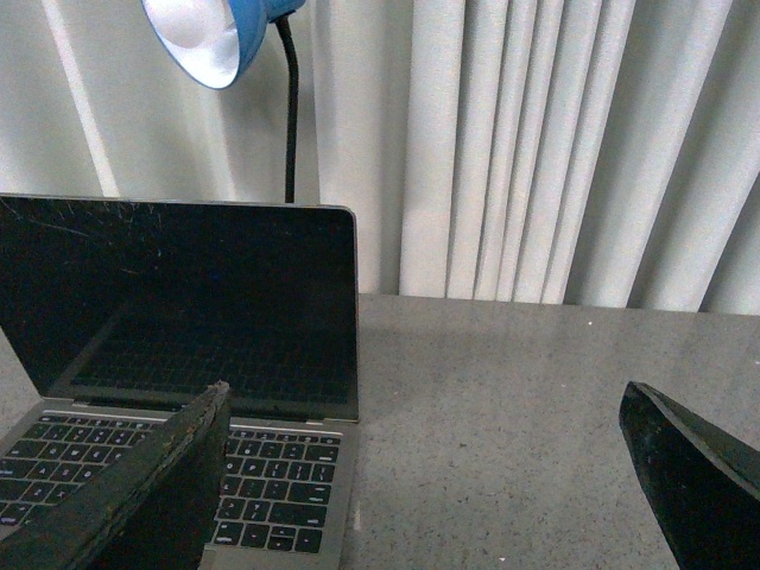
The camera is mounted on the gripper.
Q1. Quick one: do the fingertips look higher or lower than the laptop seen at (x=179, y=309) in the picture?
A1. Lower

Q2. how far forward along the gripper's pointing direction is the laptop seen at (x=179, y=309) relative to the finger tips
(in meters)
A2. 0.227 m

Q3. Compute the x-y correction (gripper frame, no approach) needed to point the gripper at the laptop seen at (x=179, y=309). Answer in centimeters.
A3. Left: 16.1 cm, down: 12.2 cm

